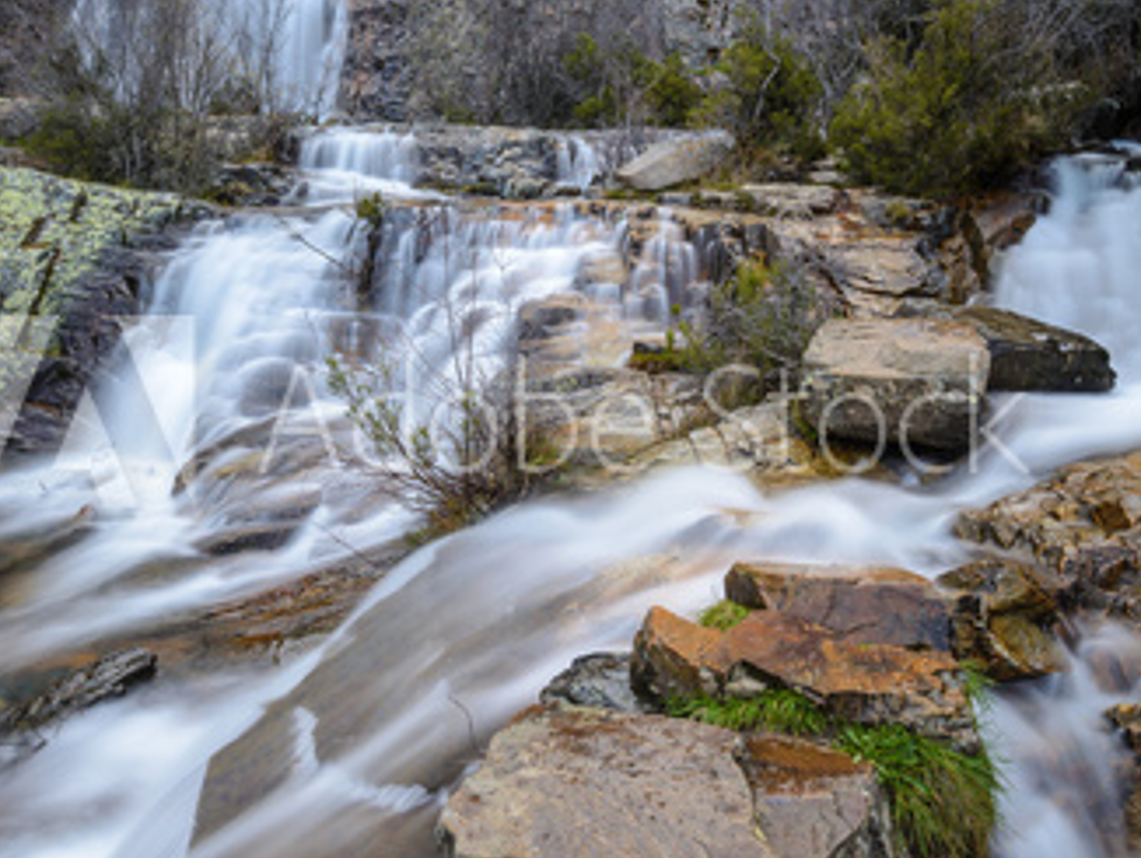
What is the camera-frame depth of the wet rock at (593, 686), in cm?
295.1
